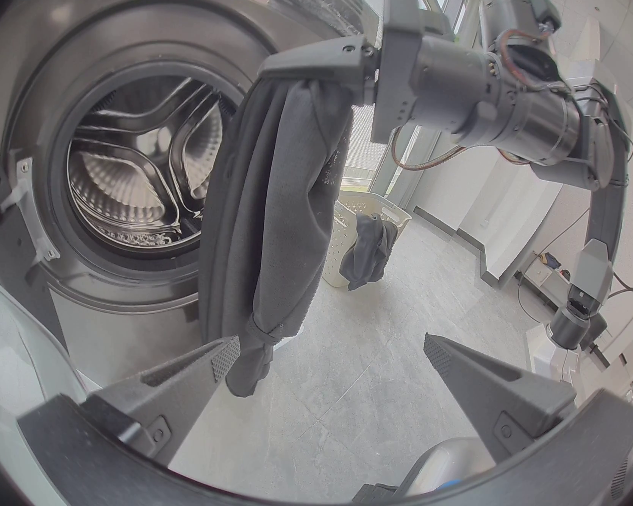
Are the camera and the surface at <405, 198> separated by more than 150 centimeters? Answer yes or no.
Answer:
Yes.
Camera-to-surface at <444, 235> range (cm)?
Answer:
197.2 centimeters.
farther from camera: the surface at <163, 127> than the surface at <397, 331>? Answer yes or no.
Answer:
No.
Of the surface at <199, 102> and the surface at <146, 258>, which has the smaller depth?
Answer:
The surface at <146, 258>.
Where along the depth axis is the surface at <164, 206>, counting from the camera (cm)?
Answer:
45.6 centimeters.
